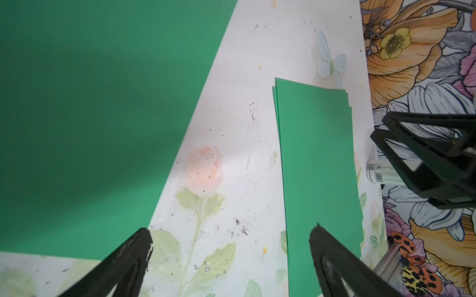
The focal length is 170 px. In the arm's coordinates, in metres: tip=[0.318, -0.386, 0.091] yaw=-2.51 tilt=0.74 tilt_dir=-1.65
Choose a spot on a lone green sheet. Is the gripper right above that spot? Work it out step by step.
Lone green sheet: pixel (103, 115)
Spot straight below the gripper: (191, 203)
Gap right in the image ≈ -0.072 m
Gap up in the image ≈ 0.074 m
Image right, in the arm's axes = (cos(yaw), sin(yaw)) = (cos(-2.51), sin(-2.51)) = (-0.807, -0.590)
Image up, in the arm's axes = (-sin(yaw), cos(yaw)) = (0.590, -0.807)
Move = gap right × image right + gap up × image up = -0.072 × (-0.807, -0.590) + 0.074 × (0.590, -0.807) = (0.102, -0.017) m
Goal = tip + move = (0.318, -0.386) + (0.102, -0.017) = (0.420, -0.403) m
Length of the move = √(0.102² + (-0.017)²) = 0.103 m
Lined up (within 0.02 m)? 0.103 ≥ 0.02, so no
